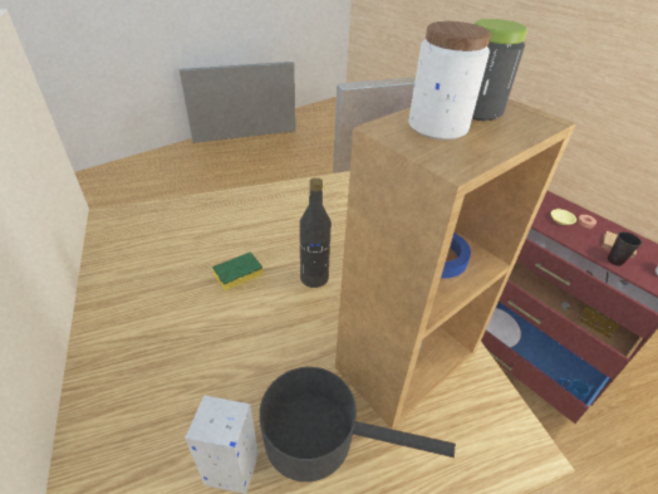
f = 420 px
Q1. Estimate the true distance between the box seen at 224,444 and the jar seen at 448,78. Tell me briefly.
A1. Roughly 574mm.

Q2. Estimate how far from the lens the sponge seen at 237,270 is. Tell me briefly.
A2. The depth is 1083mm.

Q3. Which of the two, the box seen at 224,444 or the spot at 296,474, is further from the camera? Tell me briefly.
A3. Farther: the spot at 296,474

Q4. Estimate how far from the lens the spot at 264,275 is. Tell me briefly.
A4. 1114mm from the camera.

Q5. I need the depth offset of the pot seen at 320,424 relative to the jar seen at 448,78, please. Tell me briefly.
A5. That's about 347mm.

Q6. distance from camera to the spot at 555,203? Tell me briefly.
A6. It's 1818mm away.

